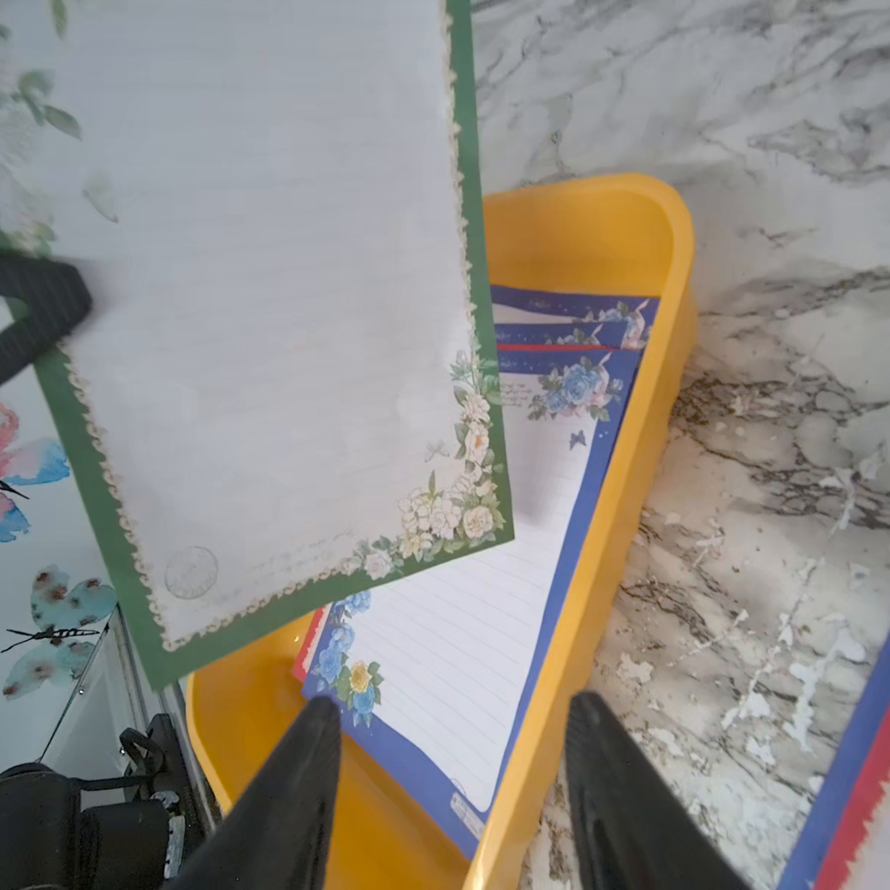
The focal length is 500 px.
Would a 40 cm advance of the TCP along its approach vector fall short of the yellow plastic tray at pixel (x=591, y=236)? True or false?
False.
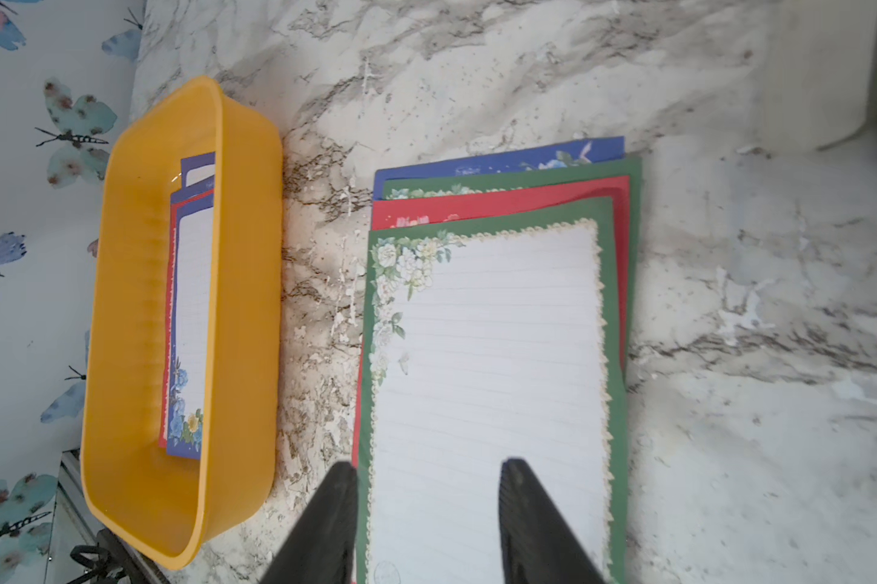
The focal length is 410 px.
Would a 10 cm advance of the TCP along its approach vector fall short of the yellow plastic tray at pixel (x=166, y=501)? True or false?
True.
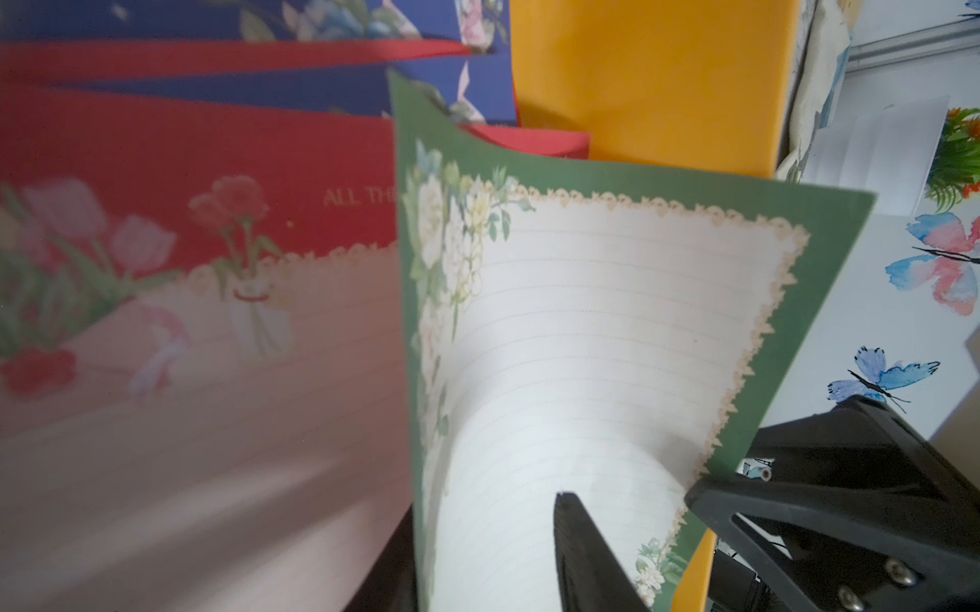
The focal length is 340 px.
Would a 2 cm advance of the TCP along its approach vector fall short of the stationery paper at pixel (x=614, y=294)? True or false?
True.
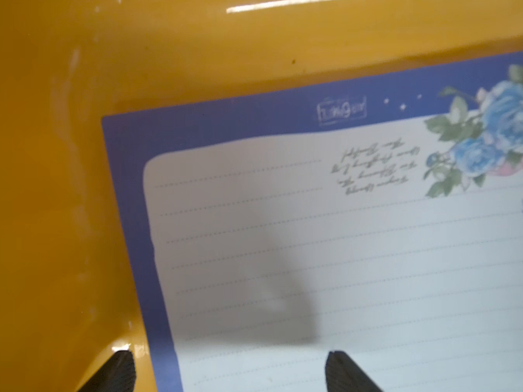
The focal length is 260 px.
Would a 1 cm advance of the TCP along its approach vector fall short of the blue-bordered lined paper sheet at pixel (x=361, y=216)? True or false?
True.
